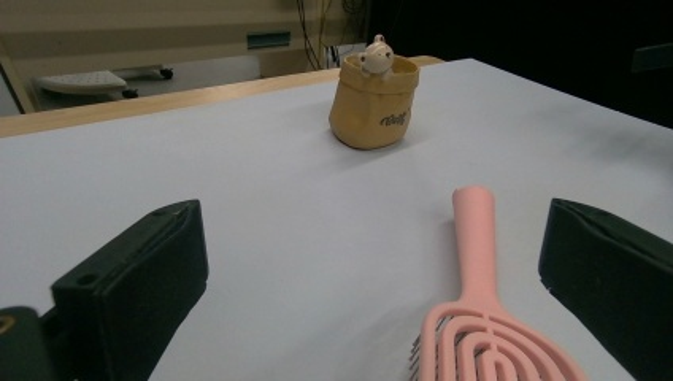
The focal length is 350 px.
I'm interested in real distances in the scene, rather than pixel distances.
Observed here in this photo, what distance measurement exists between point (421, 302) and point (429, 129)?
0.814 ft

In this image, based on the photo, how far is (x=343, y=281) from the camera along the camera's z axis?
21.7cm

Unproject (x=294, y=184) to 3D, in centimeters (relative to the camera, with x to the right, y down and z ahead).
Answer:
(-3.6, -0.5, 29.2)

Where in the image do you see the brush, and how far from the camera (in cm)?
(476, 316), 18.0 cm

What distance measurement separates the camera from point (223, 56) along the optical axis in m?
1.47

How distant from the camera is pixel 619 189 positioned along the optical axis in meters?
0.34

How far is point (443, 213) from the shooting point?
11.17 inches

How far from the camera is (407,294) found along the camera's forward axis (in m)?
0.21

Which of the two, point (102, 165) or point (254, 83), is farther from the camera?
point (254, 83)

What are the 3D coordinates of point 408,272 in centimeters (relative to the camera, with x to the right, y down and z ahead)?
(4.8, 5.4, 22.9)

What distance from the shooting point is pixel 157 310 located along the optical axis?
0.07 metres

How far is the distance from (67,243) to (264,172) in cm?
14.6

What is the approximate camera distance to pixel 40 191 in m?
0.25

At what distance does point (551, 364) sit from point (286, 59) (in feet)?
6.44

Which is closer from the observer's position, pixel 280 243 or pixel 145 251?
pixel 145 251

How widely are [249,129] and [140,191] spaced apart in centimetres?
13.1

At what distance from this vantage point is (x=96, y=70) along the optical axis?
1199mm

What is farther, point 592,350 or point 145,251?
point 592,350
